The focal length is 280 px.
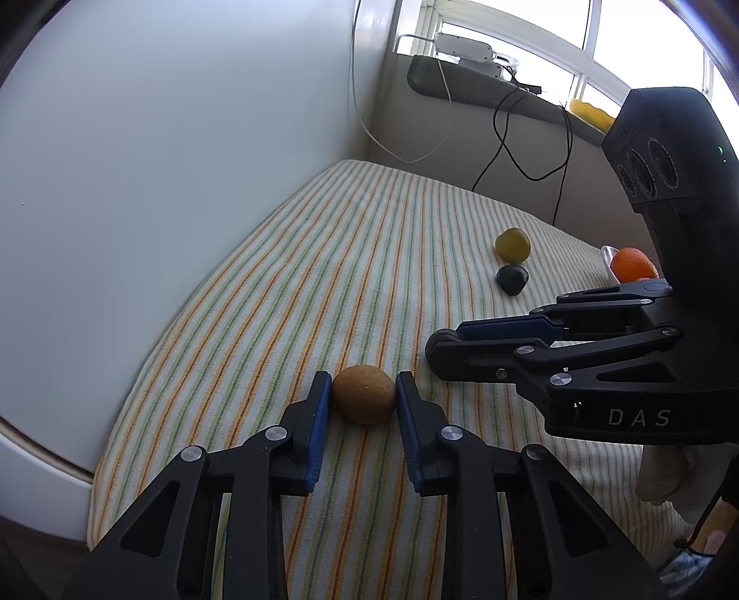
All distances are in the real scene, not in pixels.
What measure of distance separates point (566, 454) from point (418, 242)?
193mm

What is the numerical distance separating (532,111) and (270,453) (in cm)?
60.0

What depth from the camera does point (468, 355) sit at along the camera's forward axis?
12.0 cm

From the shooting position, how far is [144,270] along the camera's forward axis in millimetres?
111

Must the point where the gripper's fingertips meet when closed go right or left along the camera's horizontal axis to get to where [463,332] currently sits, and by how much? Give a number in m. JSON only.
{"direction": "right", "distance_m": 0.053}

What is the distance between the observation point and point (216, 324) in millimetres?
142

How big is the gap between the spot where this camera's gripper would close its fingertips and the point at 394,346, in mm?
30

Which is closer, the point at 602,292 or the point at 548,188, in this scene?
the point at 602,292

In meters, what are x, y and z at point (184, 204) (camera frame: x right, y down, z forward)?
(-0.099, -0.057, 0.126)

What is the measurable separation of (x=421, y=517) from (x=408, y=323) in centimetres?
10.6

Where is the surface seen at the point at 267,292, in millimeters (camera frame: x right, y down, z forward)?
(-58, -10, 164)

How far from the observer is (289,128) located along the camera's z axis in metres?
0.203

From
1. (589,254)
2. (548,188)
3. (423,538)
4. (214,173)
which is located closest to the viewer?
(423,538)

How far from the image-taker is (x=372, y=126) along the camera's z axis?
468 millimetres

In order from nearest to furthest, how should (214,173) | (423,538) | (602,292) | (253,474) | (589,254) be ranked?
1. (253,474)
2. (423,538)
3. (602,292)
4. (214,173)
5. (589,254)

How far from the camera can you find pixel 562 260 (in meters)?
0.264

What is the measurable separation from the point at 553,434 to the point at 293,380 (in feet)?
0.357

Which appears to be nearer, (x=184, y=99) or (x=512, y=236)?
(x=184, y=99)

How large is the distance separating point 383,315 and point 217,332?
0.308 feet

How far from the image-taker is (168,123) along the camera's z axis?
0.088 meters

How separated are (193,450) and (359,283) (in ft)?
0.450

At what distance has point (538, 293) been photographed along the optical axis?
0.703 ft

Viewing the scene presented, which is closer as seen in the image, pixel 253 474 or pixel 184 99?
pixel 253 474

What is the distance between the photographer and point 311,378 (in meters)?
0.129

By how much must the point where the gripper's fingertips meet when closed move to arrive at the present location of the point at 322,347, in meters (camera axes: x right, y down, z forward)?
(-0.021, -0.015, 0.013)

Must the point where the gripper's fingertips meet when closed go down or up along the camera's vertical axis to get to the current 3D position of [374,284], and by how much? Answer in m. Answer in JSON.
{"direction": "up", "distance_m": 0.050}

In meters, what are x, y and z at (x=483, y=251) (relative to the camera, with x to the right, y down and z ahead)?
(0.109, -0.052, 0.242)
